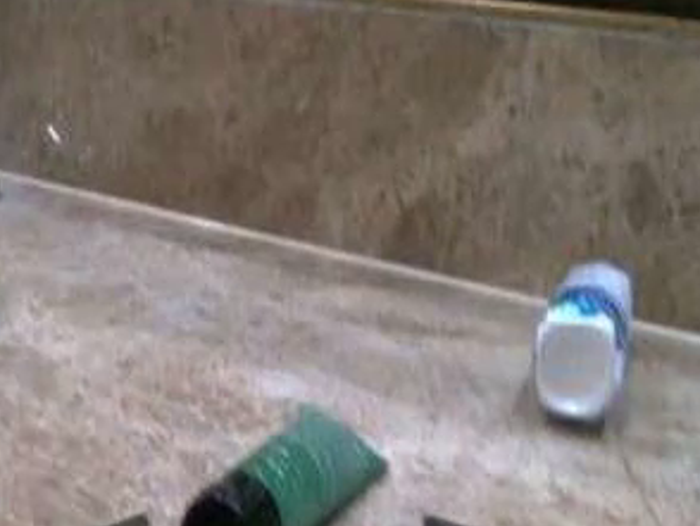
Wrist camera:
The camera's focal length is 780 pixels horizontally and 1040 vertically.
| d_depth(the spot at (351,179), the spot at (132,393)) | 19.8 cm |
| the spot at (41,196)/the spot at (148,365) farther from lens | the spot at (41,196) |
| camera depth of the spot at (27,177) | 59.3 cm |
